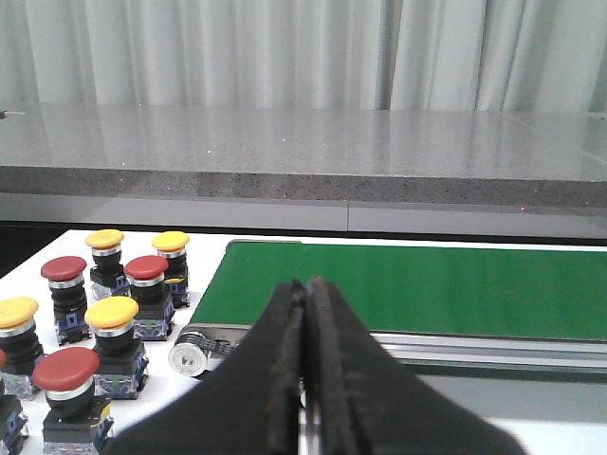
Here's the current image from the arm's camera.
**Question:** Between the green belt seen at (427, 284) and the point at (289, 62), which is nearer the lens? If it isn't there, say N/A.
**Answer:** green belt seen at (427, 284)

**Question:** Looking at this photo, is the point at (471, 44) or the point at (507, 425) farther from where the picture was taken?
**Answer:** point at (471, 44)

**Question:** Depth reading at the point at (510, 418) (metres)? Round it. Number only.
**Answer:** 0.36

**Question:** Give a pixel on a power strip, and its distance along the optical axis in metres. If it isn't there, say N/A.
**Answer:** N/A

